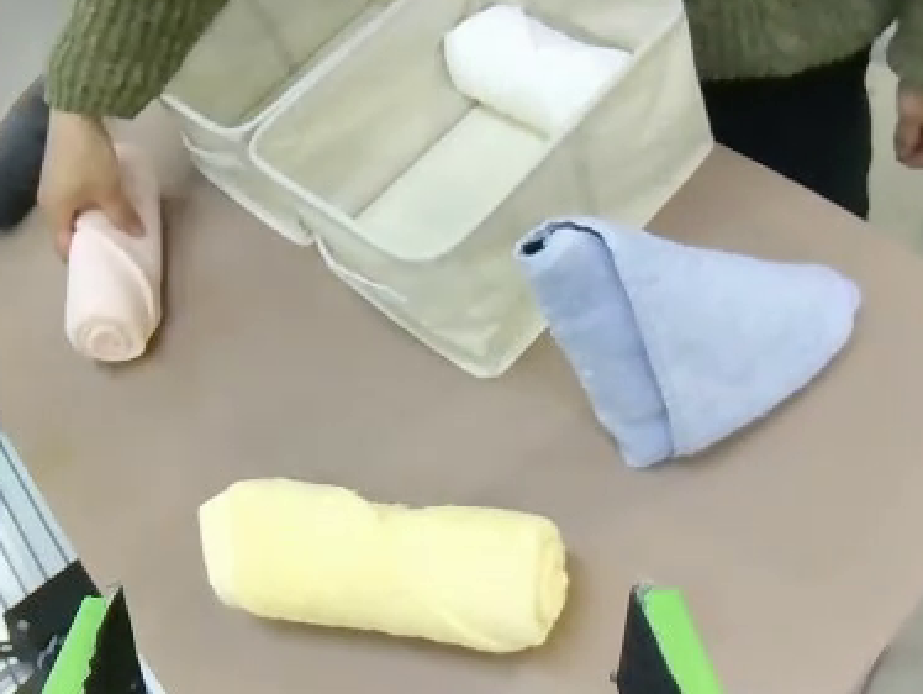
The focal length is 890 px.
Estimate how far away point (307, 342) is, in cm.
71.8
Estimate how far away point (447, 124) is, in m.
0.769
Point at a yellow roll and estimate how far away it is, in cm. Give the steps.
Position in the image: (383, 564)
Opposite edges: (373, 630), (390, 505)
Apparent size = sqrt((390 - 373)^2 + (630 - 505)^2) = 126 px
Actual size: about 7.7 cm
Depth = focal length * actual size / apparent size = 890 * 7.7 / 126 = 54.4 cm
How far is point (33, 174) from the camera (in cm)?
95.9
